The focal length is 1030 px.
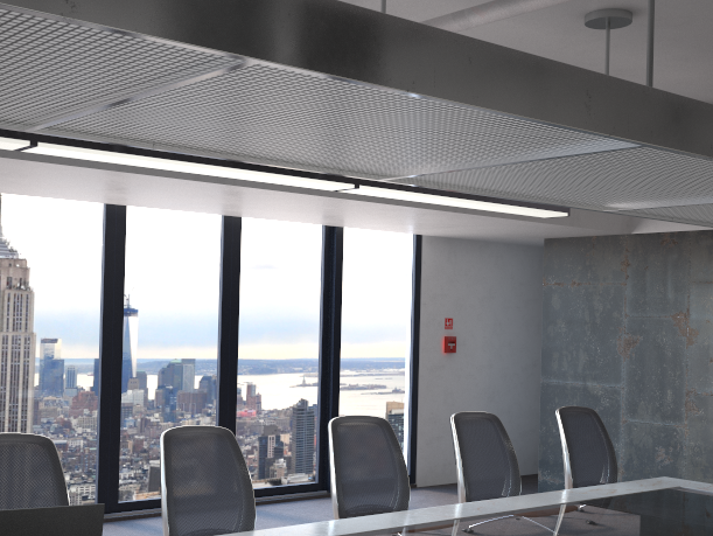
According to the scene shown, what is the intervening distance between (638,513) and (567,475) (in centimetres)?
112

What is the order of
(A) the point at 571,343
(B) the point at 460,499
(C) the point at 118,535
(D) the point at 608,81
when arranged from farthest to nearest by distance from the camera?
1. (A) the point at 571,343
2. (C) the point at 118,535
3. (B) the point at 460,499
4. (D) the point at 608,81

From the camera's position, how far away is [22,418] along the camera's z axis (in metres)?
7.81

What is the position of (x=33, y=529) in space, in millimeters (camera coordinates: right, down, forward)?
(-1074, 868, 3360)

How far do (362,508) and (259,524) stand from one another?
314cm

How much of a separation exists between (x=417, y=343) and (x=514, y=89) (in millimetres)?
7542

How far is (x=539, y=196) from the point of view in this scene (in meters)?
5.19

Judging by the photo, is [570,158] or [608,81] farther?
[570,158]

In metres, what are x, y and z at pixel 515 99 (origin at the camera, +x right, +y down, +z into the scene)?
(0.46, -0.49, 3.08)

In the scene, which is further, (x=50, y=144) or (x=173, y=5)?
(x=50, y=144)

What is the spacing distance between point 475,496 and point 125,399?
145 inches

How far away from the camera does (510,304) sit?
11440 millimetres

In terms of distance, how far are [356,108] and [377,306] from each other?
23.4 feet

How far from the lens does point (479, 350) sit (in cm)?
1109

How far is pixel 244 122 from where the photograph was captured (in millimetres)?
3365

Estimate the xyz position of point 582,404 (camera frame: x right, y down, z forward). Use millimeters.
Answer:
(2169, 1313, 10012)

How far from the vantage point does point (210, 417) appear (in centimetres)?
894

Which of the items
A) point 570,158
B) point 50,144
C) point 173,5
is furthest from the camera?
point 50,144

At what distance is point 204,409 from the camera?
891 centimetres

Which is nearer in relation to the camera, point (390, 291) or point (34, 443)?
point (34, 443)

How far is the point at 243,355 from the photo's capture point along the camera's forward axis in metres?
9.18

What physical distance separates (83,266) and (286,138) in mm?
4943

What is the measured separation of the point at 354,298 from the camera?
999cm
